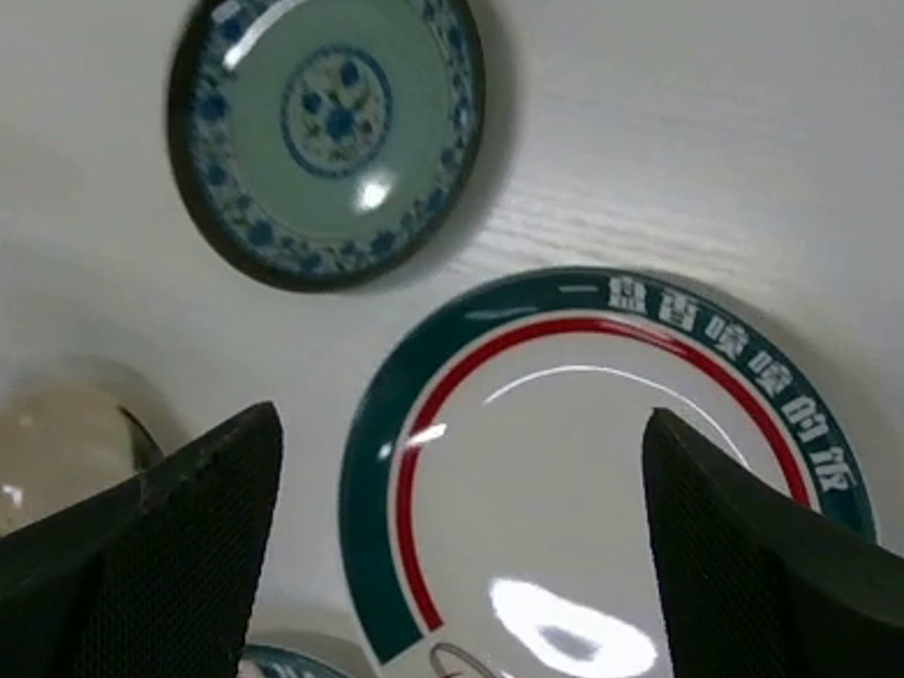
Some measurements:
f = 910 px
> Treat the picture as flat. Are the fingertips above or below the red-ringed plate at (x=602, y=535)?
above
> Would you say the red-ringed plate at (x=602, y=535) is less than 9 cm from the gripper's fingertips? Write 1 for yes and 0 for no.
0
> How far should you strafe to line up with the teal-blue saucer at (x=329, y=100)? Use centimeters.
left 6.3 cm
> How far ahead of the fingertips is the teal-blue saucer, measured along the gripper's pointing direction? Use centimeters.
22.3 cm
